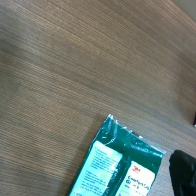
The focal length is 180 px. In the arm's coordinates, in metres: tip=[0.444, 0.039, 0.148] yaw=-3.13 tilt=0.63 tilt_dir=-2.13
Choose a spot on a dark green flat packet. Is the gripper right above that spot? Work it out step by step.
Dark green flat packet: pixel (123, 164)
Spot straight below the gripper: (36, 128)
Offset right in the picture ≈ 0.132 m
Offset up in the picture ≈ -0.058 m
Picture right, in the arm's axes = (cos(yaw), sin(yaw)) = (cos(-3.13), sin(-3.13)) = (-1.000, -0.012)
Picture up, in the arm's axes = (-sin(yaw), cos(yaw)) = (0.012, -1.000)
Move = offset right × picture right + offset up × picture up = 0.132 × (-1.000, -0.012) + (-0.058) × (0.012, -1.000) = (-0.133, 0.056) m
Target = tip + move = (0.444, 0.039) + (-0.133, 0.056) = (0.311, 0.095) m
Distance to move = √((-0.133)² + 0.056²) = 0.144 m
Lined up (within 0.02 m)? 0.144 ≥ 0.02, so no
